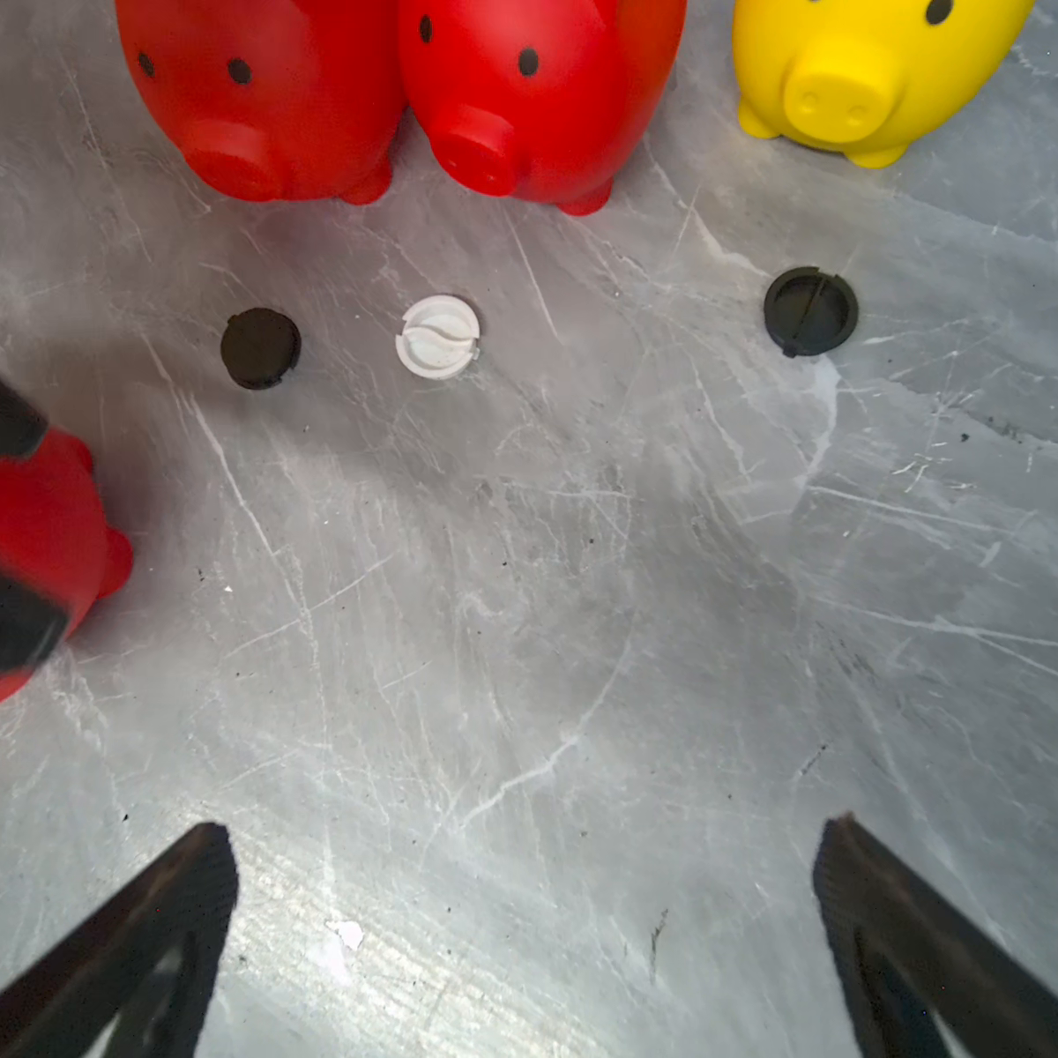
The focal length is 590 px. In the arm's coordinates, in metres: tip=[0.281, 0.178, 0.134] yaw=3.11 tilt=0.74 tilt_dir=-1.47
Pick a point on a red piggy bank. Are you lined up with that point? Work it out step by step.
Red piggy bank: at (534, 82)
Going straight down, the gripper lands at: (567, 767)
Error right in the image ≈ -0.005 m
Error up in the image ≈ 0.201 m
Image right, in the arm's axes = (cos(yaw), sin(yaw)) = (cos(3.11), sin(3.11)) = (-1.000, 0.032)
Image up, in the arm's axes = (-sin(yaw), cos(yaw)) = (-0.032, -1.000)
Move = error right * image right + error up * image up = -0.005 * (-1.000, 0.032) + 0.201 * (-0.032, -1.000) = (-0.001, -0.201) m
New position = tip + move = (0.281, 0.178) + (-0.001, -0.201) = (0.280, -0.023) m
Distance to move = sqrt((-0.001)^2 + (-0.201)^2) = 0.201 m
Lined up (within 0.02 m)? 0.201 >= 0.02, so no
